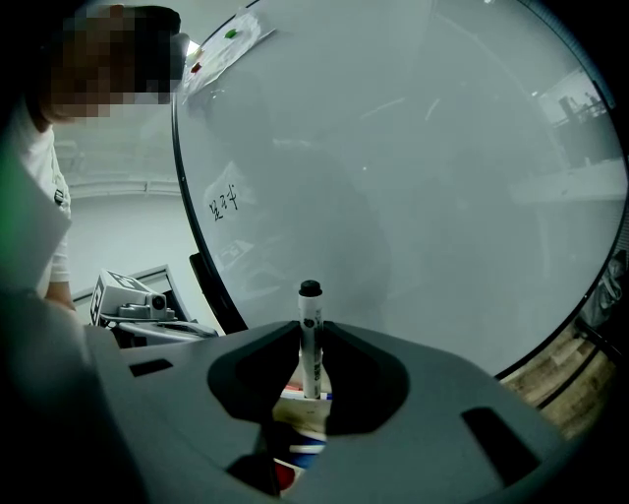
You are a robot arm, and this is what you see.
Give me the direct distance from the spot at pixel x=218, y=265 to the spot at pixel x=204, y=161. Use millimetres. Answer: 134 millimetres
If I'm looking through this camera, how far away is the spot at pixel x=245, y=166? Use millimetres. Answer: 129 millimetres
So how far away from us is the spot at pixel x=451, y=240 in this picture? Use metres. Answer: 0.086 metres
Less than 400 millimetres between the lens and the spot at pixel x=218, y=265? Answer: yes
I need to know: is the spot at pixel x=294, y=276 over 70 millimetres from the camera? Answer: yes
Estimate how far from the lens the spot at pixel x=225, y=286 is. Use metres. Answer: 0.169 metres
